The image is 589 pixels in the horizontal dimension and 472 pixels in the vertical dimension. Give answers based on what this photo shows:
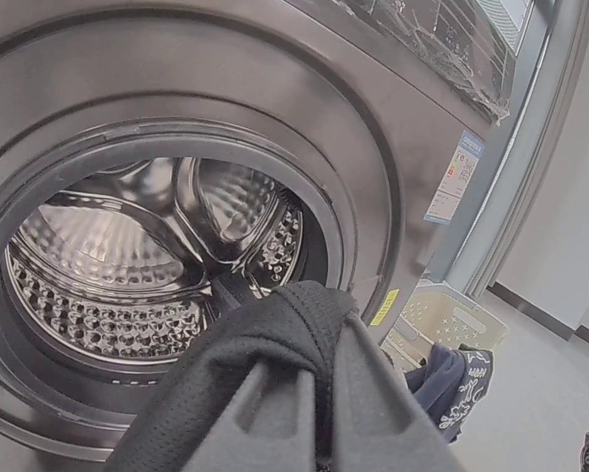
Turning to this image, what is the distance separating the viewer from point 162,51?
0.535 ft

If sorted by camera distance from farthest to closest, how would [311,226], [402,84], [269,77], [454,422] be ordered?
[454,422] > [311,226] > [402,84] > [269,77]

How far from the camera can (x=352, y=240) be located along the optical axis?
0.326 metres

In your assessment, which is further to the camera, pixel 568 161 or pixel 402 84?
pixel 568 161

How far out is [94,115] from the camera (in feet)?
0.548

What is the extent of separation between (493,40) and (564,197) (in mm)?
2166

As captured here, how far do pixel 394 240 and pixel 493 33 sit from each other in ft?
0.835

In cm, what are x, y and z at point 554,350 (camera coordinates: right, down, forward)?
(149.1, 78.4, 163.4)

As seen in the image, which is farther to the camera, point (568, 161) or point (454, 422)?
point (568, 161)

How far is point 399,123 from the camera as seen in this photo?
263 mm

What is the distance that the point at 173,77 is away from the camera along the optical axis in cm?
17.5

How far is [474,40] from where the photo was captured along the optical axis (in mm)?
252

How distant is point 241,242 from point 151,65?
47.8cm

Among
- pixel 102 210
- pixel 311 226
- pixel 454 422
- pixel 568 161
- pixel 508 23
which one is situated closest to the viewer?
pixel 311 226

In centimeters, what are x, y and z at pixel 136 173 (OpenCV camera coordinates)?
(-23.8, -8.3, 46.2)

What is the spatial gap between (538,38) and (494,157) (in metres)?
0.886

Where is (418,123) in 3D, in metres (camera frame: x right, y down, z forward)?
(0.115, -0.099, 0.274)

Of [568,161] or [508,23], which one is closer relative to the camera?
[508,23]

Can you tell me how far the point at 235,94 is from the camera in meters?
0.198

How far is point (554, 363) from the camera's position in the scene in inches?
58.00

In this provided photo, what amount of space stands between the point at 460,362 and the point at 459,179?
1.322ft

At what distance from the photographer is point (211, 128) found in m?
0.199

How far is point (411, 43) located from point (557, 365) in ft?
6.613
